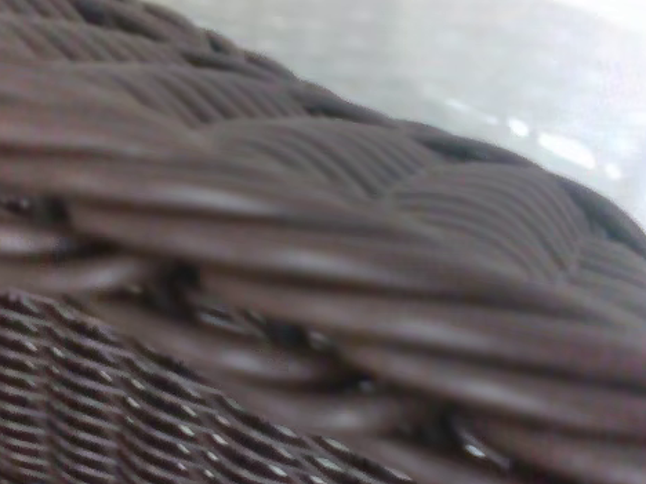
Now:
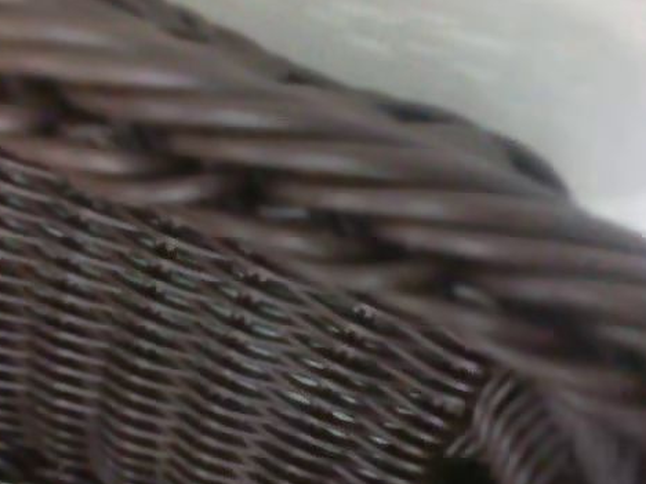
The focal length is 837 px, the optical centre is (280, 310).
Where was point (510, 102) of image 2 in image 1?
[431, 96]
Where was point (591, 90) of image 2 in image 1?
[494, 74]
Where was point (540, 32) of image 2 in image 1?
[444, 34]
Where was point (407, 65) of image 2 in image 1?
[346, 79]
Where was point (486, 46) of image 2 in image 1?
[404, 53]
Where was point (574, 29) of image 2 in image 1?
[471, 27]
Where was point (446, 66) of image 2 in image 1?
[376, 75]
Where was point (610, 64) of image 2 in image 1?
[505, 50]
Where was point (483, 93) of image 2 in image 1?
[409, 92]
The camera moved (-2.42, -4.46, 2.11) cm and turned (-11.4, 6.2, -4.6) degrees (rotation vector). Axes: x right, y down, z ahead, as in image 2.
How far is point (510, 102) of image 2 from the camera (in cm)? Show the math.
In image 1: (431, 96)
Lens distortion: small
Corrected for the turn = (431, 96) rotated by (11.4, -6.2, 4.6) degrees = (371, -78)
Disparity in y = -78 − 102 = -180 px
Pixels from centre = -78 − 310 = -388 px
Depth = (focal length × move down − pixels from centre × move ahead) ÷ disparity = (837 × (-4.46) − (-388) × 2.11) ÷ (-180) = (-3733.02 − (-818.68)) ÷ (-180) = -2914.34 ÷ (-180) = 16.2 cm
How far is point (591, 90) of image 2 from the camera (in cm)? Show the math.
In image 1: (494, 74)
Lens distortion: small
Corrected for the turn = (494, 74) rotated by (11.4, -6.2, 4.6) degrees = (438, -95)
Disparity in y = -95 − 90 = -185 px
Pixels from centre = -95 − 310 = -405 px
Depth = (focal length × move down − pixels from centre × move ahead) ÷ disparity = (837 × (-4.46) − (-405) × 2.11) ÷ (-185) = (-3733.02 − (-854.55)) ÷ (-185) = -2878.47 ÷ (-185) = 15.6 cm
